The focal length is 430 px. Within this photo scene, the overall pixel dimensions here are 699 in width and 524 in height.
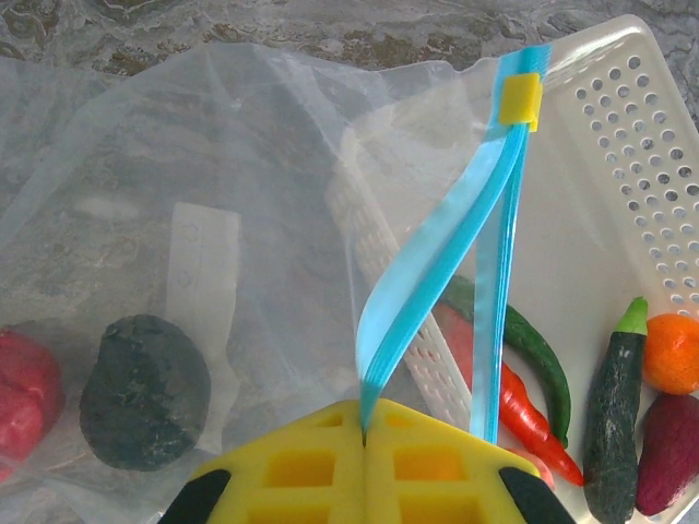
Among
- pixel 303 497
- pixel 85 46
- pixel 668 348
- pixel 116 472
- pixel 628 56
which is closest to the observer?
pixel 303 497

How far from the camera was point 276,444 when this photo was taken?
0.235 ft

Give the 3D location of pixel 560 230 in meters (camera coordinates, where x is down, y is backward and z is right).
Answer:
(-0.026, -0.352, 0.170)

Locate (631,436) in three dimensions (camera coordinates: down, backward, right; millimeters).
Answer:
(126, -307, 201)

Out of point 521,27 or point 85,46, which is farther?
point 521,27

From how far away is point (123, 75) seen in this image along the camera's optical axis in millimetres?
260

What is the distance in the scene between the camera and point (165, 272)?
0.835 ft

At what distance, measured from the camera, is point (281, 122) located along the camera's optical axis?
0.946 feet

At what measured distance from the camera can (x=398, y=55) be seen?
324mm

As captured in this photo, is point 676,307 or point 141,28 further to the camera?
point 676,307

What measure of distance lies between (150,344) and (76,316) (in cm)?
5.8

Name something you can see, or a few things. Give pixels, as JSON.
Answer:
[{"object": "light-blue zipper", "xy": [437, 263]}, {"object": "yellow slider", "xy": [521, 98]}, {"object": "clear zip-top bag", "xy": [252, 164]}]

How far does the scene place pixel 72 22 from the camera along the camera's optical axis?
10.00 inches

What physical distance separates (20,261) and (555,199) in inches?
14.71

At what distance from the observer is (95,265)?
0.24 meters

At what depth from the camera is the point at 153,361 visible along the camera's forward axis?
0.21 m

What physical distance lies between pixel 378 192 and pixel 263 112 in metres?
0.09
